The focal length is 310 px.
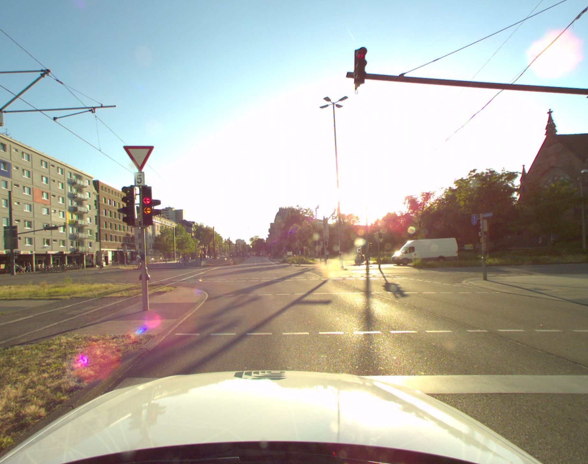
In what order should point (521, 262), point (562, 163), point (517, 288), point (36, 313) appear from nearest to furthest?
point (36, 313) → point (517, 288) → point (521, 262) → point (562, 163)

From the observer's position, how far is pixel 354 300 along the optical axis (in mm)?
10087

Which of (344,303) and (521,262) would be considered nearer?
(344,303)

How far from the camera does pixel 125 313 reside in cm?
782

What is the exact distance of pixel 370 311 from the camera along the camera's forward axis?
8.20m

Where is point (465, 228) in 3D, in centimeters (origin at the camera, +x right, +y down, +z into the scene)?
(2930, -40, 5894)

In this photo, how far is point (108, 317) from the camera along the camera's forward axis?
725cm

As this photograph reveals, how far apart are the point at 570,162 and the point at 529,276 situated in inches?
2840

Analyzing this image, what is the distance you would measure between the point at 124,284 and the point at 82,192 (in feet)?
199

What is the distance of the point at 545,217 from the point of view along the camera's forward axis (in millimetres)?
46323

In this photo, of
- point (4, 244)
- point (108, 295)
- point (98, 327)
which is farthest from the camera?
point (4, 244)

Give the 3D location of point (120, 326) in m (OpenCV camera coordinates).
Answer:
(-3.81, 2.05, 6.26)

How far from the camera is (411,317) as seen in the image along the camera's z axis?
298 inches

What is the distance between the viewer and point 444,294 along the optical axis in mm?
11878

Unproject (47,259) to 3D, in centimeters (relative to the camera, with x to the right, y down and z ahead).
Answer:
(-4511, 487, 5120)

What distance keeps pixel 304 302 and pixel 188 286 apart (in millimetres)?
7929

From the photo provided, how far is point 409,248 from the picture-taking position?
37764mm

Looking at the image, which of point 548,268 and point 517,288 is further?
point 548,268

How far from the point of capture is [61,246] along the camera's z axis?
54.9m

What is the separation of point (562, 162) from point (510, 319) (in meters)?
86.1

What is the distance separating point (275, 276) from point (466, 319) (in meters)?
14.6

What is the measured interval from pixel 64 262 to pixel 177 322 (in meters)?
65.2

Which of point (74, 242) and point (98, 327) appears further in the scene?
point (74, 242)
